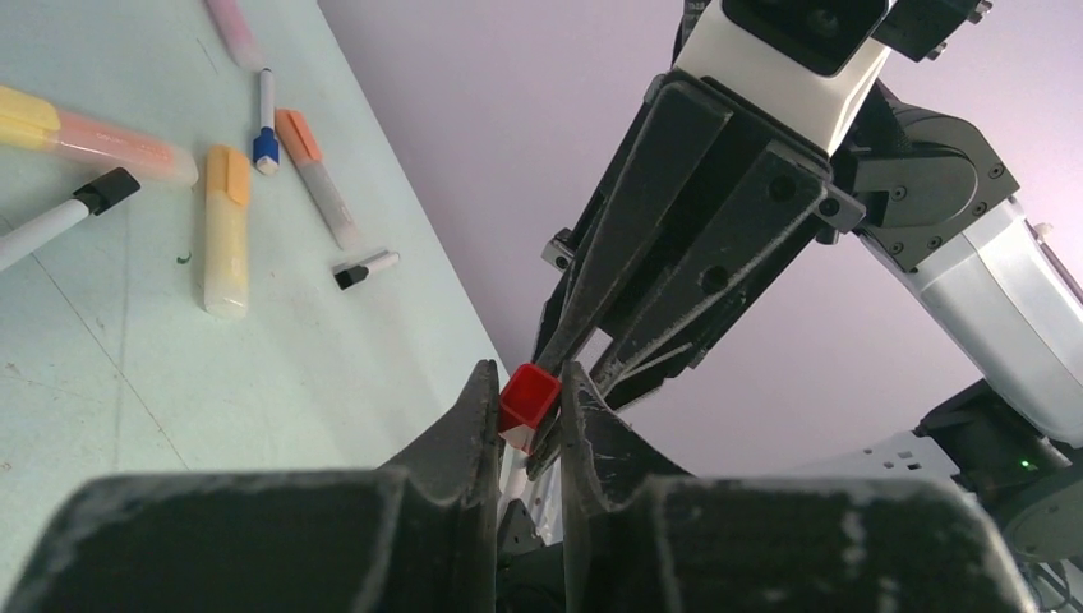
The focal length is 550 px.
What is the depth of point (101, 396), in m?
0.224
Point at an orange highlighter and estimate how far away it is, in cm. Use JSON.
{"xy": [291, 127], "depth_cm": 41.9}
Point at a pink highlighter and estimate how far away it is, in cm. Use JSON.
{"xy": [245, 58], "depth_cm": 41.0}
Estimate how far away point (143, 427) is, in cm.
23.5
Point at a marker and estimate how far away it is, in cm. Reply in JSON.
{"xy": [114, 185], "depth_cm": 25.5}
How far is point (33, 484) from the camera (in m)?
0.192
